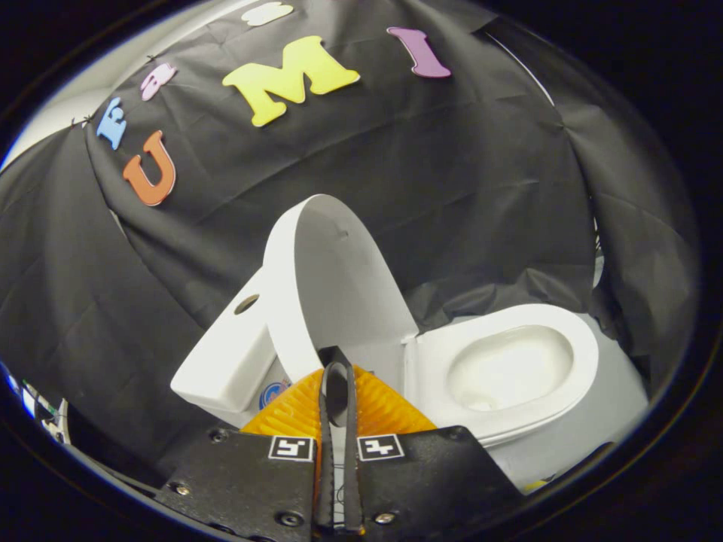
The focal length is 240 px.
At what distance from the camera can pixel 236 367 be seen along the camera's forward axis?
7.23 inches

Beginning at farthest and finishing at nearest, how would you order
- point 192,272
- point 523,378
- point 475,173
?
point 192,272, point 475,173, point 523,378

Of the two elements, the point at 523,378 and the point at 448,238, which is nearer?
the point at 523,378

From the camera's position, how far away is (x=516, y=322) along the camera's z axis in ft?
1.36

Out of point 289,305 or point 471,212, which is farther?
point 471,212

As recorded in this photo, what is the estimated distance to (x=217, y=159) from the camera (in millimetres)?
682

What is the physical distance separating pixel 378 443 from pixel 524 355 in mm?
488

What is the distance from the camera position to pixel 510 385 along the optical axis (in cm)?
35.6

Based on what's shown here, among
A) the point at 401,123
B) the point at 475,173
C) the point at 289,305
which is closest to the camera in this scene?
the point at 289,305

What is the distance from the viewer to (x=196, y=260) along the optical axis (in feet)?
2.93

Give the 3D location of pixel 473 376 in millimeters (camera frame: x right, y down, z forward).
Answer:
(232, 243, 410)

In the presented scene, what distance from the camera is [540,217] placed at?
0.78 metres

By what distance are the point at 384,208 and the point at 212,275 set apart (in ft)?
2.65

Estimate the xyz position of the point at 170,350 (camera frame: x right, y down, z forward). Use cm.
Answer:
(-94.3, 45.8, 86.4)

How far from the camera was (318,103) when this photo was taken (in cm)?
59.9

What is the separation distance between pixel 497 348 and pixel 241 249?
0.95 metres

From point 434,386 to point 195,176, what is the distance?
1070 mm

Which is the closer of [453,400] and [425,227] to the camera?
[453,400]

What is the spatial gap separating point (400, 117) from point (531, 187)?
596mm

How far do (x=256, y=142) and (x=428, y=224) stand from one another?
72.6 cm

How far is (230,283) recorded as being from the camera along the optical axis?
0.97 m

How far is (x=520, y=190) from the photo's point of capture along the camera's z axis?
0.78 m

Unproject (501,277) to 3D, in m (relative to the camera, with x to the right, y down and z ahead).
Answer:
(0.664, 0.032, 1.013)
